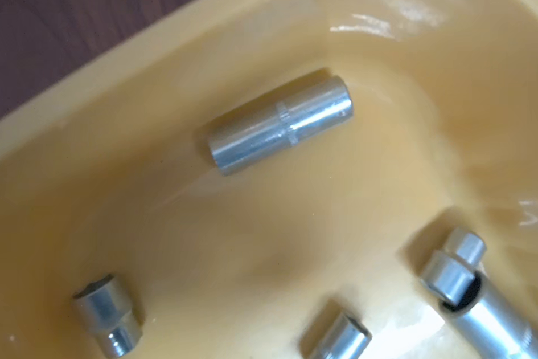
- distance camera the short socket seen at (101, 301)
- 124 millimeters
